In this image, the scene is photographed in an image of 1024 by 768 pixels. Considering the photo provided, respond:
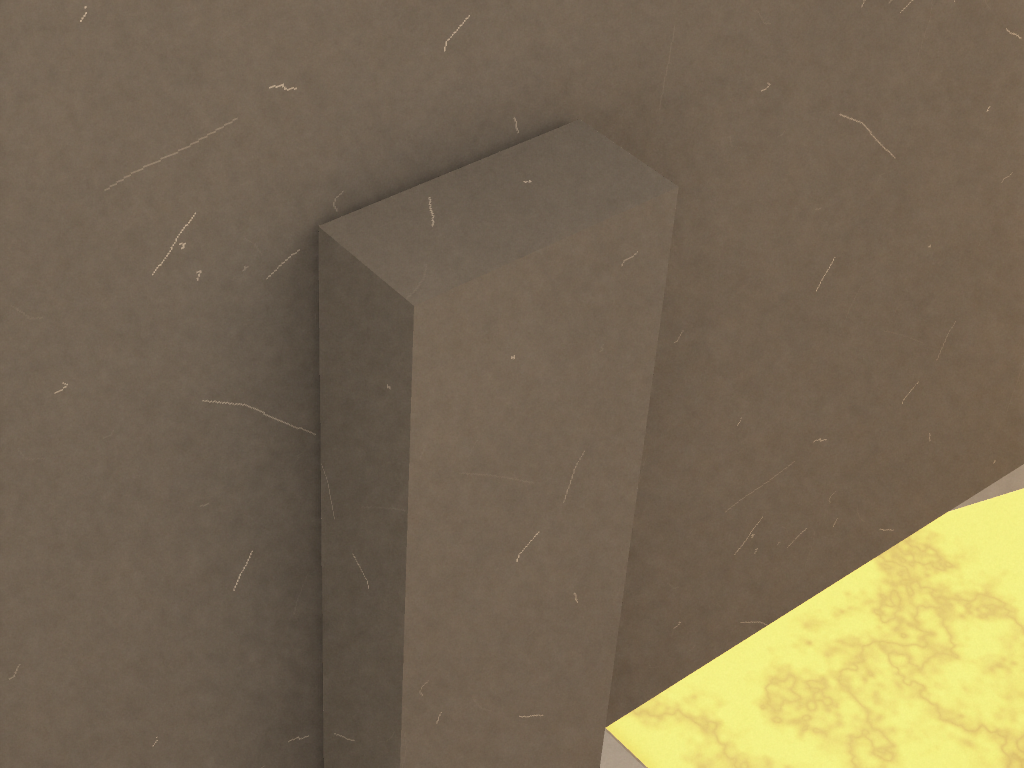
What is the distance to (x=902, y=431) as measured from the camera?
488 millimetres

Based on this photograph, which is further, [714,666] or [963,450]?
[714,666]

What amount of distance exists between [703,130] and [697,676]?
0.284 metres

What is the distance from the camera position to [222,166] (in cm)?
28.7

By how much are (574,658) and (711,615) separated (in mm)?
97

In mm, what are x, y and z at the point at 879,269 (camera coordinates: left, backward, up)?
(-83, -435, 26)

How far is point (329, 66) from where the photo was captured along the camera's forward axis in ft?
0.953

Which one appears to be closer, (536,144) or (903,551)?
(536,144)

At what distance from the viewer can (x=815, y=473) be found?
0.469 metres

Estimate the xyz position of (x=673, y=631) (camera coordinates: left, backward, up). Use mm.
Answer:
(-39, -465, -60)

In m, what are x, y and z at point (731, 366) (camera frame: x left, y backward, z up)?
(-0.047, -0.416, 0.004)

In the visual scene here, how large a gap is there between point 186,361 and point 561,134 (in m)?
0.076

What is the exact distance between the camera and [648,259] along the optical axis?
0.325 metres

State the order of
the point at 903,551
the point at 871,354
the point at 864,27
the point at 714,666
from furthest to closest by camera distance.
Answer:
the point at 903,551 > the point at 714,666 > the point at 871,354 > the point at 864,27

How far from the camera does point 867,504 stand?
0.498m

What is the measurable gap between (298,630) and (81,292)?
10.4 centimetres

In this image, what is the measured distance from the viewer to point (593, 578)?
0.372m

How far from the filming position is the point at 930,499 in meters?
0.523

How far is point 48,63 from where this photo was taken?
0.842 feet

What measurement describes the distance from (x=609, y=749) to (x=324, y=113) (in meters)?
0.319

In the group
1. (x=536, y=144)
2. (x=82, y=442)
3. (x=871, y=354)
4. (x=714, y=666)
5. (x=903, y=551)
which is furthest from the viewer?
(x=903, y=551)

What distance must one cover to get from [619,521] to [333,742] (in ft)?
0.243

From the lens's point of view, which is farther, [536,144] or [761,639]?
[761,639]
